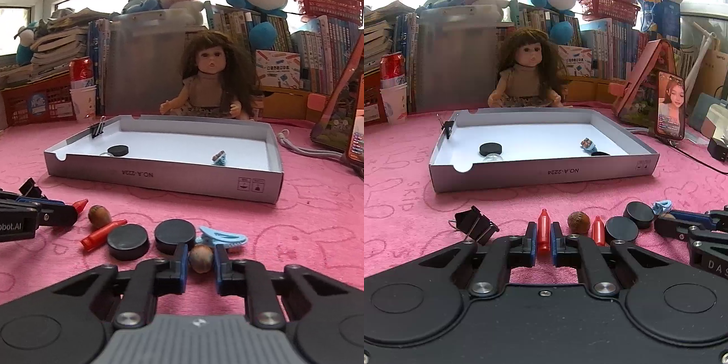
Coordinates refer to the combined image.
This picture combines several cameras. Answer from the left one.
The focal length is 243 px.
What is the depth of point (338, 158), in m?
0.363
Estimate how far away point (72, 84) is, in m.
0.542
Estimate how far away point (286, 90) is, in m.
0.560
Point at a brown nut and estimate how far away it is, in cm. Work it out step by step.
Pixel: (201, 257)
Opposite edges: (199, 273), (202, 244)
Apparent size = sqrt((202 - 199)^2 + (273 - 244)^2) = 29 px
Real size: about 2.1 cm
Distance from the camera = focal length * real size / apparent size = 243 * 2.1 / 29 = 17.6 cm
